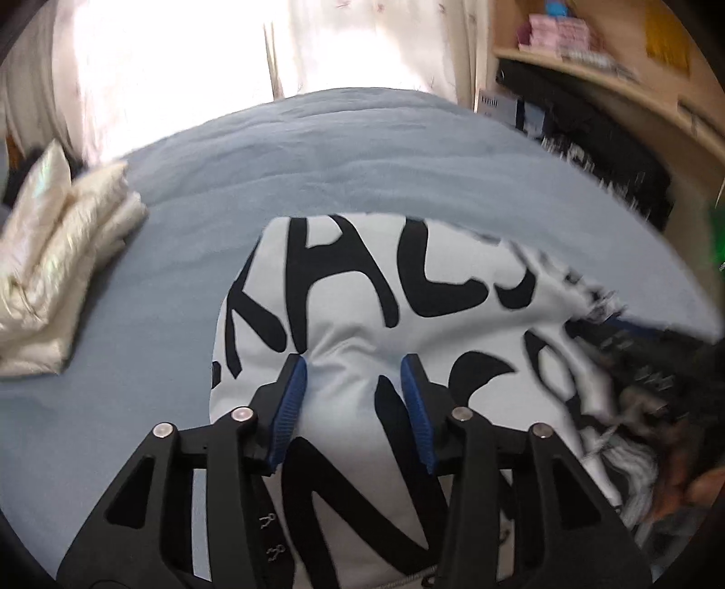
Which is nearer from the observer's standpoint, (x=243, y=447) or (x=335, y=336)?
(x=243, y=447)

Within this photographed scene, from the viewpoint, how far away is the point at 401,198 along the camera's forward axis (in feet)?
1.255

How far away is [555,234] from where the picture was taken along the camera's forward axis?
33.5cm

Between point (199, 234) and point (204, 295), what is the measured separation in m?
0.125

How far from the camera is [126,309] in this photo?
24.7 cm

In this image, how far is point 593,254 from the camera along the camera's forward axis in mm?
302

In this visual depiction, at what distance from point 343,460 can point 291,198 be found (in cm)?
36.4

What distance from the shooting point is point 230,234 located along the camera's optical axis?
0.331 meters

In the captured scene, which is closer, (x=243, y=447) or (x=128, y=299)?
(x=243, y=447)

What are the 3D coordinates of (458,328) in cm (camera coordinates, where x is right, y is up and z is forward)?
(5.5, -1.9, 14.7)

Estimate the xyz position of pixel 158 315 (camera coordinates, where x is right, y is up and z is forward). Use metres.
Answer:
(-0.215, -0.023, 0.245)

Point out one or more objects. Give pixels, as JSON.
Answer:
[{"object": "folded cream puffy garment", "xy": [55, 272]}]

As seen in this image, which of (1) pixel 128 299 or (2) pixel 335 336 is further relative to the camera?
(1) pixel 128 299

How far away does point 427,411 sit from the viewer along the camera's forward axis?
0.266 ft

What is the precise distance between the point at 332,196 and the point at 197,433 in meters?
0.362

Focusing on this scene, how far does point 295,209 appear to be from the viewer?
0.361 meters

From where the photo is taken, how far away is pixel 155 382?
197mm

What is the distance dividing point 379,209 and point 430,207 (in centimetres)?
7.4
